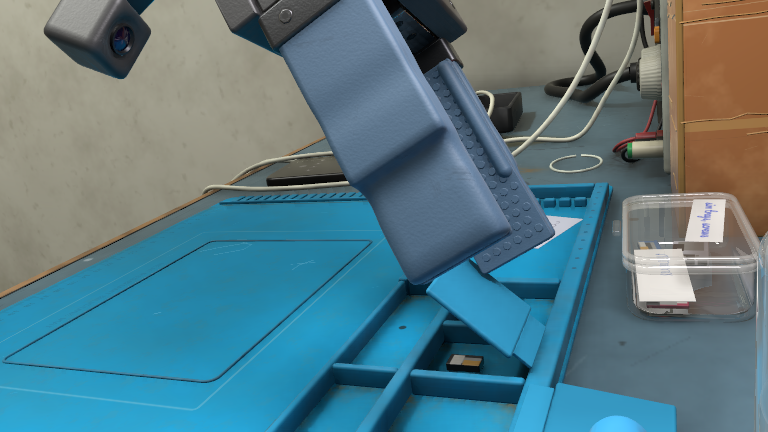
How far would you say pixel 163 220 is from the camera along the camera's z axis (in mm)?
518

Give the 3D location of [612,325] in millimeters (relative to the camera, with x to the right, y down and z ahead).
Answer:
(88, 42, 257)

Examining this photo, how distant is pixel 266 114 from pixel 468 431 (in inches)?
41.32

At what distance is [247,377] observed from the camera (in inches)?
9.89

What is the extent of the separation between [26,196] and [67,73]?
0.324m

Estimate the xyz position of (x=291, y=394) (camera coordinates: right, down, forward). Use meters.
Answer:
(-0.032, 0.062, 0.235)

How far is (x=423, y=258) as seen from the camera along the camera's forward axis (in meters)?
0.167

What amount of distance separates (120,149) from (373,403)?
1.249 metres

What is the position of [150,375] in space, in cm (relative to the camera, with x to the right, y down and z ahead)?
(-9.1, 6.2, 26.2)

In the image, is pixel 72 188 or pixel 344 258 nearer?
pixel 344 258

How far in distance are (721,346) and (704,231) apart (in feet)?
0.170

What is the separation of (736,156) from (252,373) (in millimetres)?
239

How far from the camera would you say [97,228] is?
143.0cm

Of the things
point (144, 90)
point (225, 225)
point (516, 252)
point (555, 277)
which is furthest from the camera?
point (144, 90)

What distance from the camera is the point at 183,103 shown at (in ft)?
4.104

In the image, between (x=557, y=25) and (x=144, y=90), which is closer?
(x=557, y=25)

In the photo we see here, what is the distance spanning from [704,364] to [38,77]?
143.2cm

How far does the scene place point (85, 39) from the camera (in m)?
0.232

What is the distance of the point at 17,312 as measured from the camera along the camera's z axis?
13.95 inches

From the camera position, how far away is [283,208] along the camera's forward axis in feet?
1.607

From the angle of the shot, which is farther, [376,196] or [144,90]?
[144,90]

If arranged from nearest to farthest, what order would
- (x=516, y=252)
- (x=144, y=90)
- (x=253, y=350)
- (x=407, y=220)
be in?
1. (x=407, y=220)
2. (x=516, y=252)
3. (x=253, y=350)
4. (x=144, y=90)

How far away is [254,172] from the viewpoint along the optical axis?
654mm
